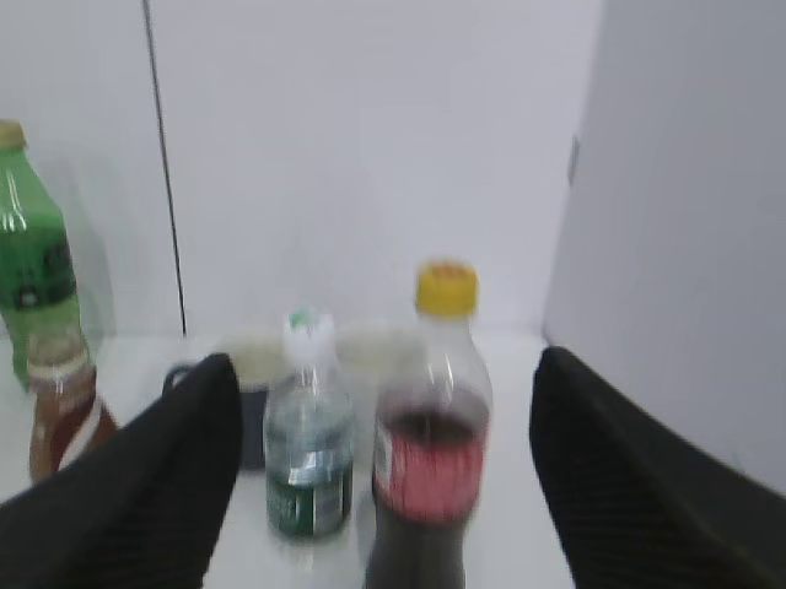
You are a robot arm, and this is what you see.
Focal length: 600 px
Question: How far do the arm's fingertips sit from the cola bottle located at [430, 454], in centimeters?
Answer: Around 19.1 cm to the cola bottle located at [430, 454].

